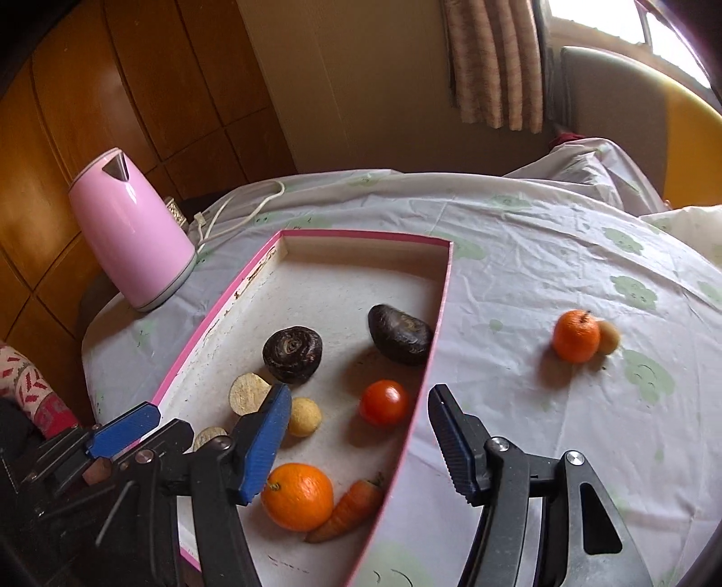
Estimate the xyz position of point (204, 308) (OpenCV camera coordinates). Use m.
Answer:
(-0.178, -0.008, 0.286)

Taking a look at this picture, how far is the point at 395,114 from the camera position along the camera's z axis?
1001mm

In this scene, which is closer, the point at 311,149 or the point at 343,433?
the point at 343,433

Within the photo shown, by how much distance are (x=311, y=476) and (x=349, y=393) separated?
6.9 cm

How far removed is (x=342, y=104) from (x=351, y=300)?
132.8cm

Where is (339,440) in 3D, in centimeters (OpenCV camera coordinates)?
(-1.2, 7.8, 16.1)

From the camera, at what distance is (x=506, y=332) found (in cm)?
19.0

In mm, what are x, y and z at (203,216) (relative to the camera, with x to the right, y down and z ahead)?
(-318, -201, 478)

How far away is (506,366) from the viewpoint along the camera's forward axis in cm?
17.2

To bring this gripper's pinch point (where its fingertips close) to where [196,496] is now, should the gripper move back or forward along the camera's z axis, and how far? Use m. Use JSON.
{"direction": "back", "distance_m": 0.080}

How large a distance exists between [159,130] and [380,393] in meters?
1.327

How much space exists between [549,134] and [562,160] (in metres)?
0.368

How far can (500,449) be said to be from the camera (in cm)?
7.0

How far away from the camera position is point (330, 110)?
1138 mm

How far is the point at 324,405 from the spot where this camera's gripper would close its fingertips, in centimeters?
6.1

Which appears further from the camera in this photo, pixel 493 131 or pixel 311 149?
pixel 311 149

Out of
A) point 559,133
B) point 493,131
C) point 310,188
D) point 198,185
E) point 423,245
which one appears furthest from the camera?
point 198,185

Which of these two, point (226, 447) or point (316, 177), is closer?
point (226, 447)

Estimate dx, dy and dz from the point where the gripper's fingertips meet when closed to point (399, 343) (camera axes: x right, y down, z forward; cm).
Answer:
(2.4, -1.9, 4.3)

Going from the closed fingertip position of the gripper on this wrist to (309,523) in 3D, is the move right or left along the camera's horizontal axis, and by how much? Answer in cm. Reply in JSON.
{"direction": "left", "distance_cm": 2.6}

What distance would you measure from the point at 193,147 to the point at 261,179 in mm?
472

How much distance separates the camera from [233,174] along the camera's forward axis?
3.877ft

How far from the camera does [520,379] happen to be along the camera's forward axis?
164 mm

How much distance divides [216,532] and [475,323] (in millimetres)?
205

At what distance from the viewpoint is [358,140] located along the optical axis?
1211 millimetres

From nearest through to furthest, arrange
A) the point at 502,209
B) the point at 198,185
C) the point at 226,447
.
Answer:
the point at 226,447, the point at 502,209, the point at 198,185

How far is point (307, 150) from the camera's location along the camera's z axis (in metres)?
1.406
